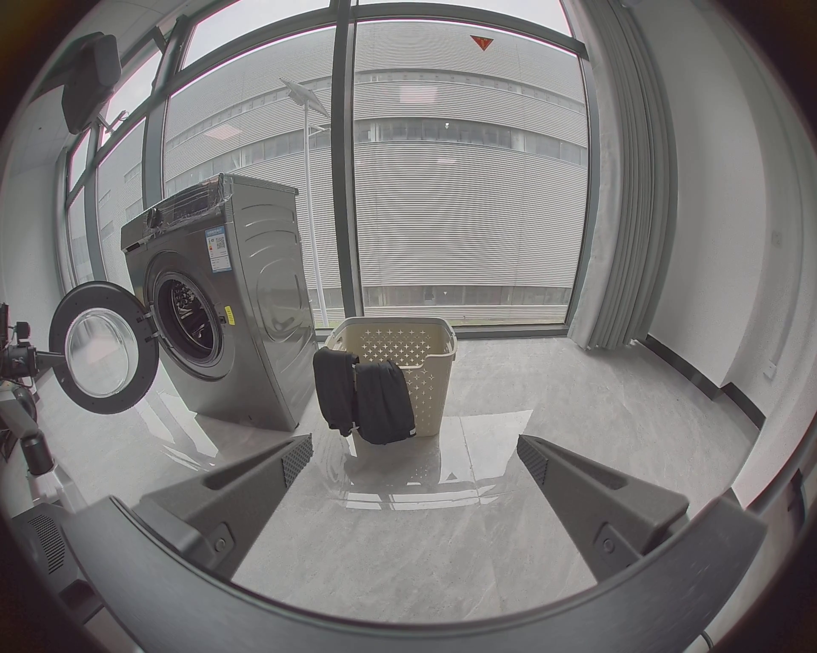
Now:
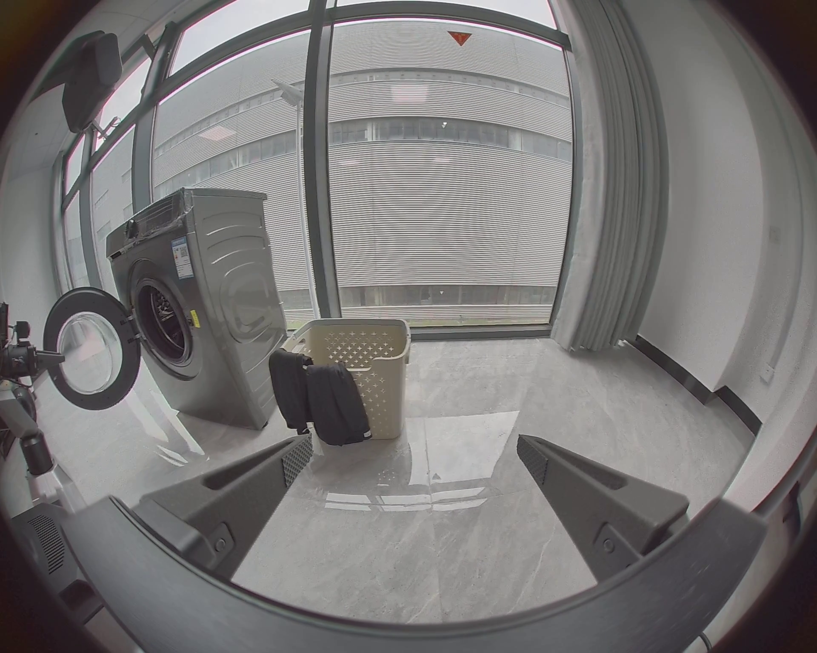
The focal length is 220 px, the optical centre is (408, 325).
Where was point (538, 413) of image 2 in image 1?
[565, 408]
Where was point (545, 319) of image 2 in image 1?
[560, 319]
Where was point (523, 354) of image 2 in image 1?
[543, 352]
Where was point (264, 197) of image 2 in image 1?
[294, 191]
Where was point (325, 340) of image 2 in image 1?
[361, 338]
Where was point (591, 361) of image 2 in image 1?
[606, 359]
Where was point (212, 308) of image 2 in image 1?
[250, 304]
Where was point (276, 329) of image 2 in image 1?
[306, 329]
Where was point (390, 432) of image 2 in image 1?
[430, 429]
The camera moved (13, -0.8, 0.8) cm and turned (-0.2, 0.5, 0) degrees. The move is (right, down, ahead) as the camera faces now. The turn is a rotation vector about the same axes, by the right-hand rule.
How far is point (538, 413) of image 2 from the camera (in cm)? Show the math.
Match in image 1: (565, 408)
Lens distortion: too large to triangulate
Depth by eye ≈ 78.1 cm
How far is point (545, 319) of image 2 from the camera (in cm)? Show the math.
Match in image 1: (560, 319)
Lens distortion: too large to triangulate
Depth by eye ≈ 141.8 cm
